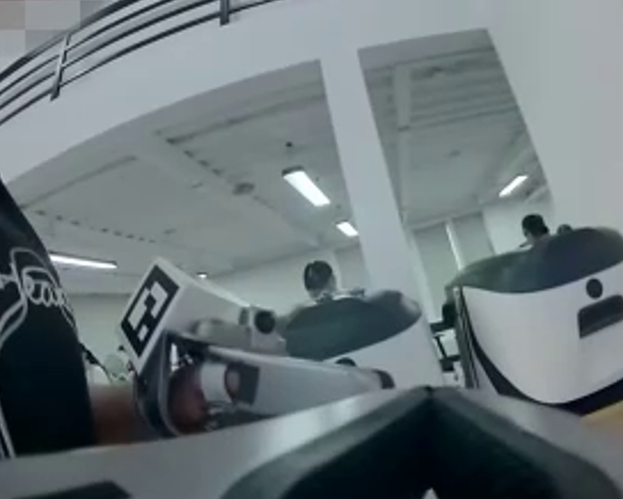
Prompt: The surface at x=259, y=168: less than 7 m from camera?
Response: Yes.

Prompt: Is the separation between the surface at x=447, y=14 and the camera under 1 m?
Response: No.

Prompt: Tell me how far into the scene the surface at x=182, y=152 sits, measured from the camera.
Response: In camera coordinates, the surface at x=182, y=152 has a depth of 3.04 m.

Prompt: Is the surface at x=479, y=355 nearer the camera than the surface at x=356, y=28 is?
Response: Yes.

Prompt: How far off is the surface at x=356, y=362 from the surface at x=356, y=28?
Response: Measured point to point, the surface at x=356, y=28 and the surface at x=356, y=362 are 1.79 m apart.

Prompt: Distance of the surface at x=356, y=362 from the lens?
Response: The depth of the surface at x=356, y=362 is 0.80 m.

